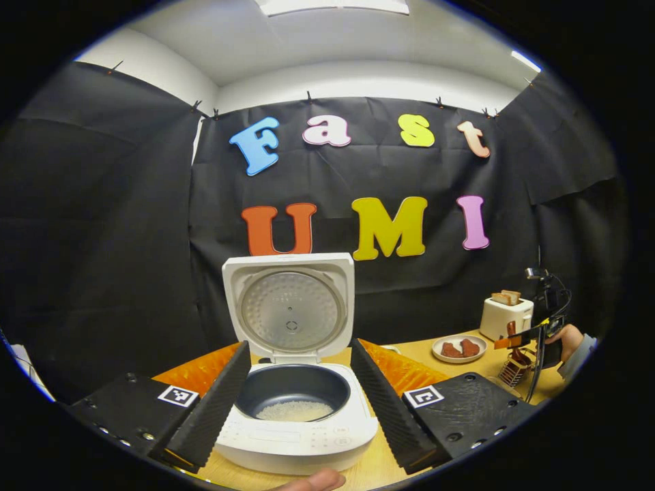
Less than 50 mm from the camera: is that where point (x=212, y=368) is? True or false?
False
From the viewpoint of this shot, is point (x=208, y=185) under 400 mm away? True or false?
False
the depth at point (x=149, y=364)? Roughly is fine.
Approximately 508 mm
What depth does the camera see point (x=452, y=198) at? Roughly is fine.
Approximately 868 mm
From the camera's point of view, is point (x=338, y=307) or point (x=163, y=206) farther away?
Point (x=163, y=206)
